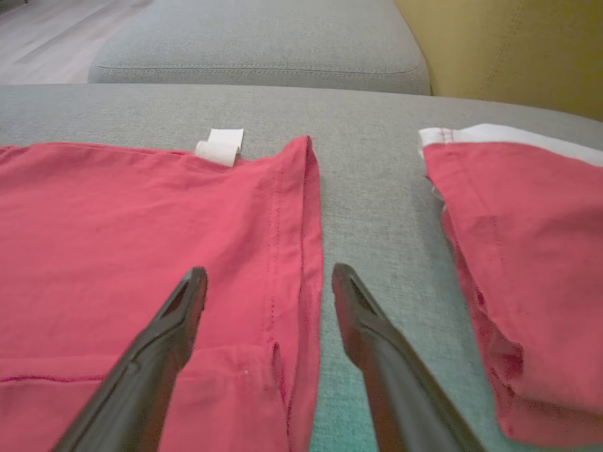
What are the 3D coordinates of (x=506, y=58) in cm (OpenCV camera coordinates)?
(24.5, -20.0, 40.9)

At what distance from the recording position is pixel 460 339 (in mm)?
140

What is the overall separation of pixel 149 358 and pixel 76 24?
240.2 cm

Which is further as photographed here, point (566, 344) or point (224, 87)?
point (224, 87)

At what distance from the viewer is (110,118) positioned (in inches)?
9.72

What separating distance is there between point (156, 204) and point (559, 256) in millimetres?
195

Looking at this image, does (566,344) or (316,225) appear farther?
(316,225)

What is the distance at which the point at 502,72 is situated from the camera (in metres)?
0.418

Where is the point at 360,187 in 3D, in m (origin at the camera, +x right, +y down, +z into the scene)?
(0.036, -0.024, 0.202)

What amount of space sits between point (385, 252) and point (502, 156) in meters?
0.077

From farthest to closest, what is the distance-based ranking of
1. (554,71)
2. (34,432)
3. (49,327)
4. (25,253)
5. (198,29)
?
(198,29) > (554,71) > (25,253) > (49,327) > (34,432)

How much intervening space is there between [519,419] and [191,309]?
0.405 ft

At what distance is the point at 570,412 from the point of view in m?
0.111

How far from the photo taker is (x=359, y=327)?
0.276 ft

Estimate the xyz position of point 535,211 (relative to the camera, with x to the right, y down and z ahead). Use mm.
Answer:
(99, -6, 142)

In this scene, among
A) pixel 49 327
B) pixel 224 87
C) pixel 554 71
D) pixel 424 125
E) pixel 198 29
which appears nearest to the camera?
pixel 49 327

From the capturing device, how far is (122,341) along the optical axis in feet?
0.402

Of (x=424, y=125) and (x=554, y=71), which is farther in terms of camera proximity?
(x=554, y=71)

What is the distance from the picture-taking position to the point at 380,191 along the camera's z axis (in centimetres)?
20.1

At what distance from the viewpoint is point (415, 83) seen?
0.481m

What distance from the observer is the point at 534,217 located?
0.141 m

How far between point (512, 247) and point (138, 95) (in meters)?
0.319

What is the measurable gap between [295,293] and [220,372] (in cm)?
4.6
